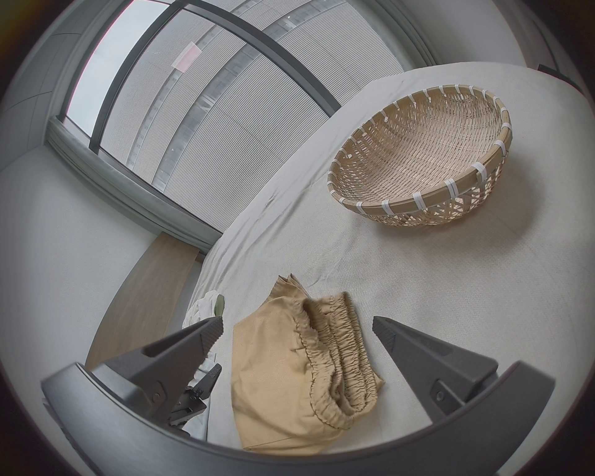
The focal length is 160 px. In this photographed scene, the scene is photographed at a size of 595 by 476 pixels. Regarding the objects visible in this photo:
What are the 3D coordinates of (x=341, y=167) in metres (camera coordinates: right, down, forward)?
(0.080, -0.128, 0.269)

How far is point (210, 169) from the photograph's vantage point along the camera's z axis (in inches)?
42.59

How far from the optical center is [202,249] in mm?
1329

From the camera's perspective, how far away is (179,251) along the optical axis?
1.178 metres

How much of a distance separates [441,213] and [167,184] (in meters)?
1.609

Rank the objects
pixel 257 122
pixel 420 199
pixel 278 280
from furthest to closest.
pixel 257 122, pixel 278 280, pixel 420 199

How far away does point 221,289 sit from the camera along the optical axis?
59.1 cm

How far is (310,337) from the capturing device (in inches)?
6.56

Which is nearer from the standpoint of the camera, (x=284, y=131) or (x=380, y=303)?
(x=380, y=303)

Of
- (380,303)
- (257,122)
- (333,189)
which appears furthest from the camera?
(257,122)

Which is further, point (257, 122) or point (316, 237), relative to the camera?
point (257, 122)

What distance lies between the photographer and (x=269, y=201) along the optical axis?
0.716 m

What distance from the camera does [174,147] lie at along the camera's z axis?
37.05 inches

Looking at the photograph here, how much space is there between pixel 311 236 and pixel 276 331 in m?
0.195

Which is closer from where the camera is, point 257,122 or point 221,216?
point 257,122

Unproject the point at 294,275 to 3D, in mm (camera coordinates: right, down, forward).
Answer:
(-4, 73, 313)

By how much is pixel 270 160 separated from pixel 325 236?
1.015m

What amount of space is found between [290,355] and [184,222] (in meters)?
1.358

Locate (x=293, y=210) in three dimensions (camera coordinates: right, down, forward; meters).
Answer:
(-0.008, -0.082, 0.468)

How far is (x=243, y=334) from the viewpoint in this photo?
0.277 m

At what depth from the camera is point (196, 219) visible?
1204 millimetres

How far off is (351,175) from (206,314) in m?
0.618

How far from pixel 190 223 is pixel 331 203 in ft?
4.169
